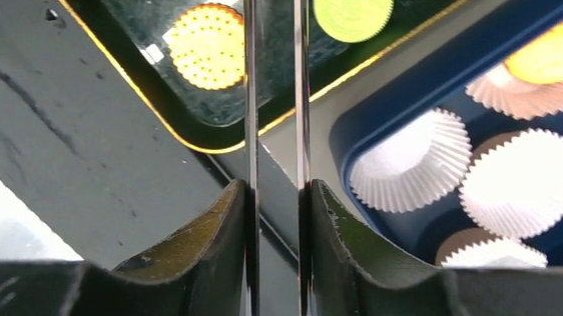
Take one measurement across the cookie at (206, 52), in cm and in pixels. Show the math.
True span ≈ 4.8 cm
Edges: (204, 4), (208, 89)
Span in the image = sqrt((208 - 204)^2 + (89 - 4)^2) = 85 px
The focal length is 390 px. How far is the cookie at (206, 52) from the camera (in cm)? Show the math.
Depth = focal length * true span / span in the image = 390 * 4.8 / 85 = 22.0 cm
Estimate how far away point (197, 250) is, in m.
0.082
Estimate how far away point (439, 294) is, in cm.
3.5
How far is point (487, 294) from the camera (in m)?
0.032
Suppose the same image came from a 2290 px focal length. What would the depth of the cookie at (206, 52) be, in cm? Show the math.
Depth = focal length * true span / span in the image = 2290 * 4.8 / 85 = 129.3 cm
